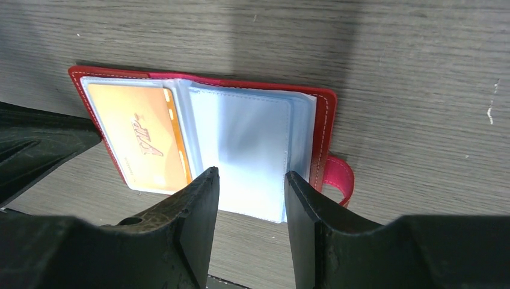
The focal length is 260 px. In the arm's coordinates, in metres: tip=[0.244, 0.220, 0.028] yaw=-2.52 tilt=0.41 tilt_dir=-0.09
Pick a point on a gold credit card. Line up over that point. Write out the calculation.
Gold credit card: at (135, 108)
Spot straight below the gripper: (255, 167)
Error right in the picture ≈ -0.074 m
Error up in the picture ≈ 0.029 m
Picture right, in the arm's axes = (cos(yaw), sin(yaw)) = (cos(-2.52), sin(-2.52)) = (-0.813, -0.582)
Picture up, in the arm's axes = (-sin(yaw), cos(yaw)) = (0.582, -0.813)
Move = error right × picture right + error up × picture up = -0.074 × (-0.813, -0.582) + 0.029 × (0.582, -0.813) = (0.077, 0.019) m
New position = tip + move = (0.244, 0.220) + (0.077, 0.019) = (0.321, 0.239) m
Length of the move = √(0.077² + 0.019²) = 0.079 m
Lined up already (within 0.02 m)? 0.079 ≥ 0.02, so no
